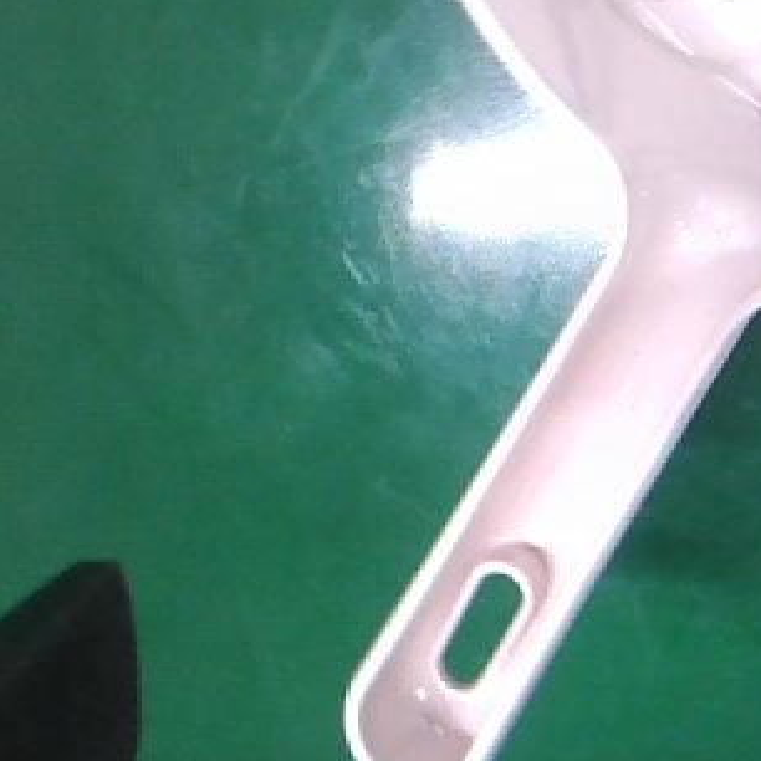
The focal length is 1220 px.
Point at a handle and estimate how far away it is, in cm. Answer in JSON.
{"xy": [568, 471], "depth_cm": 24.1}
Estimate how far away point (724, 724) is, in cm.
32.3
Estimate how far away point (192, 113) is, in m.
0.35
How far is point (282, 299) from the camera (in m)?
0.35
